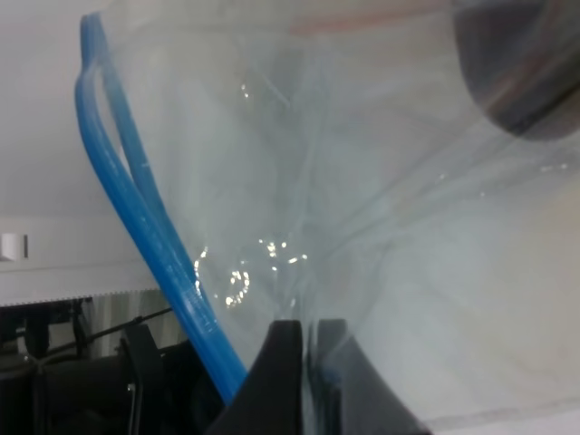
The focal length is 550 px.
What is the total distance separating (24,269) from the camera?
1.53 meters

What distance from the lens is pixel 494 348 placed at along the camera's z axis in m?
0.10

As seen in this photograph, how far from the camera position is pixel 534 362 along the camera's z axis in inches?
3.73
